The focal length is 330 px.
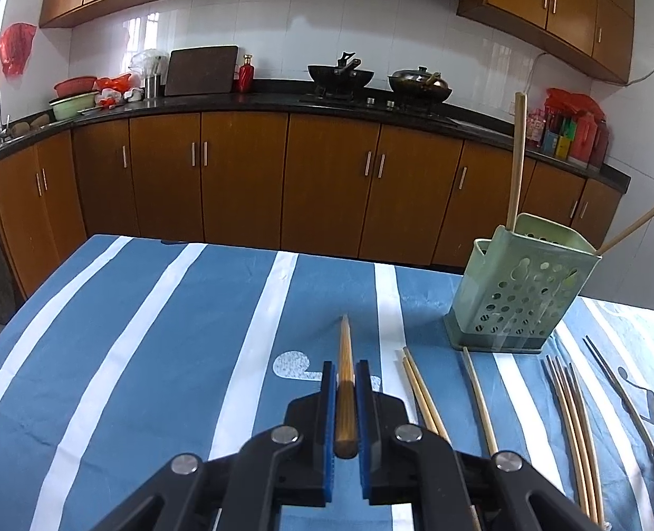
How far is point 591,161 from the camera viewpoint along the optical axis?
1406 millimetres

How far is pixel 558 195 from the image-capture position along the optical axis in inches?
52.59

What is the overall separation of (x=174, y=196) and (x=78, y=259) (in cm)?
110.5

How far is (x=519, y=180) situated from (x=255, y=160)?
1.244 meters

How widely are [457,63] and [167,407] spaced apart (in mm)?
2031

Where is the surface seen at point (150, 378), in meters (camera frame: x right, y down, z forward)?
(-0.154, 0.094, 0.238)

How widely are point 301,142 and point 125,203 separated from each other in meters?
0.917

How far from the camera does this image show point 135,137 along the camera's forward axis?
3.941 ft

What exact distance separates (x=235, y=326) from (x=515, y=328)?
0.289 meters

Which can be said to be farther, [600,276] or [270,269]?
[600,276]

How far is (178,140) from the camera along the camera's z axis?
1.228m

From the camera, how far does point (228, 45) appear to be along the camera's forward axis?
4.816 feet

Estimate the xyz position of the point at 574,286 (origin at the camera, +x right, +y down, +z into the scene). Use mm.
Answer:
(251, 16, 261)

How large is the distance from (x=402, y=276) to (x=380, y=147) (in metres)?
1.005

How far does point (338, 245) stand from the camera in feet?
4.999

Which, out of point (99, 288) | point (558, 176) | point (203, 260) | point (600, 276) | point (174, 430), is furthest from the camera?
point (600, 276)

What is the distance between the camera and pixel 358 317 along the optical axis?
13.44 inches

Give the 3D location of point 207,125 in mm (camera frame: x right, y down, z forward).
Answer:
(-502, -593, 1205)

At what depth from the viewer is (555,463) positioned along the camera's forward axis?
19.1 centimetres

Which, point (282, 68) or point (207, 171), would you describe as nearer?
point (207, 171)

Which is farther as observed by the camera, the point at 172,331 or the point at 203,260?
the point at 203,260

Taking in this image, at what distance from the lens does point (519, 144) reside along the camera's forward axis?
179 mm

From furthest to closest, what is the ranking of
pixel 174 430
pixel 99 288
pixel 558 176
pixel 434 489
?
pixel 558 176 > pixel 99 288 > pixel 174 430 > pixel 434 489
